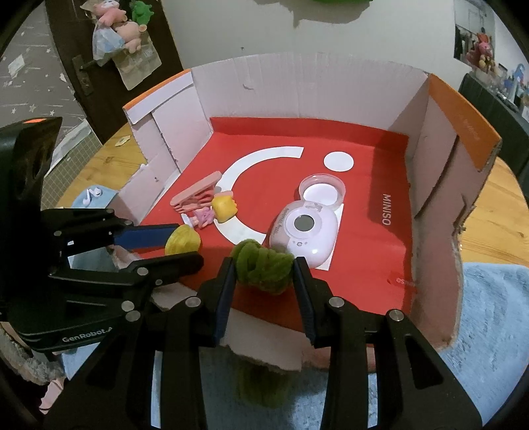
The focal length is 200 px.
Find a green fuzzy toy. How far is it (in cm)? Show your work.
Location: (261, 268)
Edge pixels: (254, 286), (268, 248)
Size in pixels = sqrt((268 - 254)^2 + (286 - 248)^2) = 40 px
Physical size: about 2.4 cm
Depth = focal length * physical size / size in pixels = 200 * 2.4 / 40 = 12.0 cm
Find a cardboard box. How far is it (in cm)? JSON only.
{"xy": [383, 102], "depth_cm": 15.9}
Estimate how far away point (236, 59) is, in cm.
18.5
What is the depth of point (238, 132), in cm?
26.1
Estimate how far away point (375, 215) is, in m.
0.155
